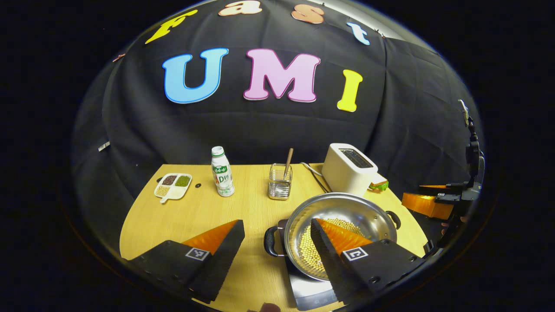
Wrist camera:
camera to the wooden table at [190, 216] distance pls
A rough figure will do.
Estimated at 362 millimeters.
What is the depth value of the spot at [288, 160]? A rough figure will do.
The depth is 503 millimeters.
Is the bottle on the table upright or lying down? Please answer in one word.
Upright
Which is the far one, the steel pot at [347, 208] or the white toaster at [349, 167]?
That would be the white toaster.
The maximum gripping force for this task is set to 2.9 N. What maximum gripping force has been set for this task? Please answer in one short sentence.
The maximum gripping force is set to 2.9 N.
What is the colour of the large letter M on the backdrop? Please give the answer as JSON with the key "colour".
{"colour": "pink"}
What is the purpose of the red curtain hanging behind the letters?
The curtain behind the letters is black rather than red, and it appears to serve as a backdrop.
